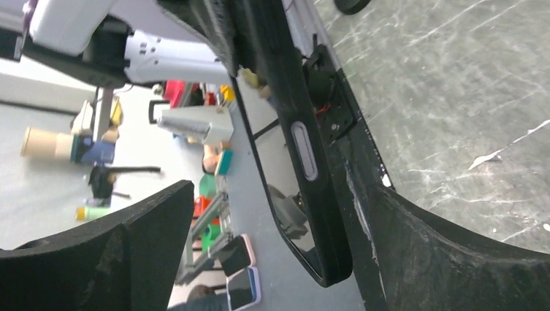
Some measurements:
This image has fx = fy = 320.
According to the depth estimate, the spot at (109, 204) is 2.49 metres from the camera.
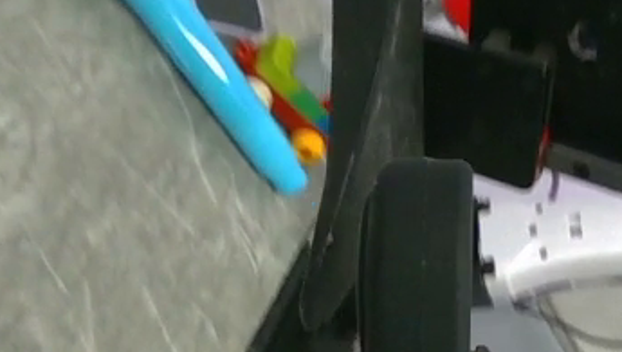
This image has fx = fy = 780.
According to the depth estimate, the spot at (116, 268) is 0.49 metres from the camera.
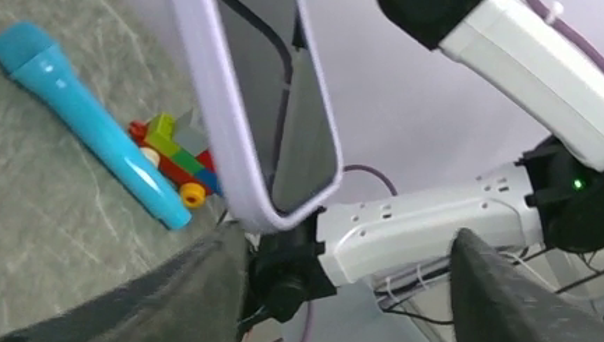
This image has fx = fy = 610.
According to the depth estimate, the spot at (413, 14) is 0.36 metres from the camera.
